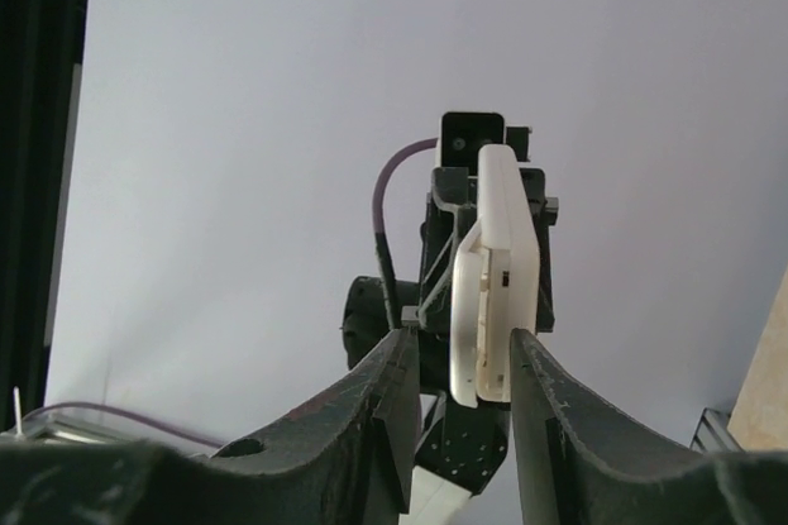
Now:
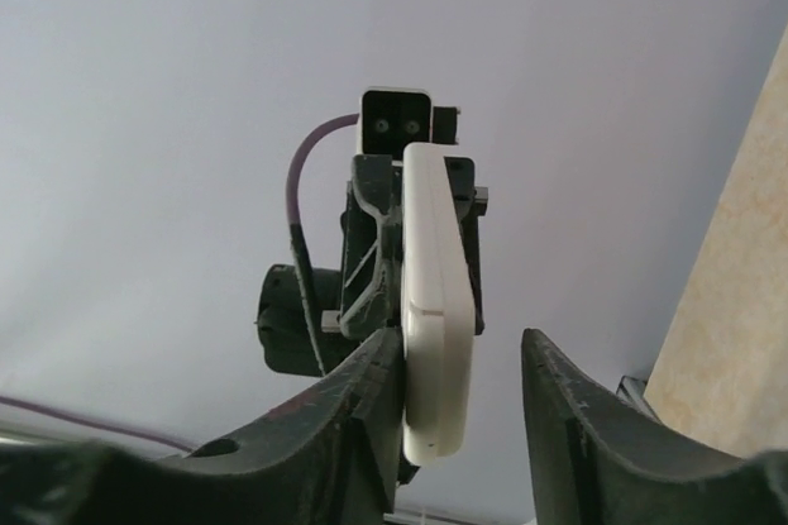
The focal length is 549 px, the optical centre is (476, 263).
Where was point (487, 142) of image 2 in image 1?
[560, 170]
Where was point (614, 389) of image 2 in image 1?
[695, 421]
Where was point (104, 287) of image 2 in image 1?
[207, 310]
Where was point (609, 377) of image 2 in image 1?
[689, 411]
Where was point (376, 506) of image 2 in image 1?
on the gripper
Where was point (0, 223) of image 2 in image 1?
[126, 252]
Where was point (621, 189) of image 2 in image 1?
[698, 214]
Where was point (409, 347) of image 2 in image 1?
moved
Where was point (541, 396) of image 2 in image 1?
on the gripper
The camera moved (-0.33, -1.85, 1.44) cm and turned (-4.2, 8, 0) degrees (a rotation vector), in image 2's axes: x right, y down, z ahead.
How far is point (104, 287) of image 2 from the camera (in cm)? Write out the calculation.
Match in image 1: (207, 310)
Lens distortion: small
Corrected for the turn = (207, 310) rotated by (4.2, -8, 0) degrees = (106, 272)
Disparity in y = 272 - 287 = -15 px
Pixels from centre = 272 - 263 = 9 px
Depth = (focal length * move down - pixels from centre * move ahead) / disparity = (549 * (-1.85) - 9 * 1.44) / (-15) = (-1015.65 - 12.96) / (-15) = -1028.61 / (-15) = 68.6 cm
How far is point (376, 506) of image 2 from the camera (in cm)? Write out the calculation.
Match in image 1: it moves with the camera, so can't triangulate
Estimated depth ~ 10.2 cm
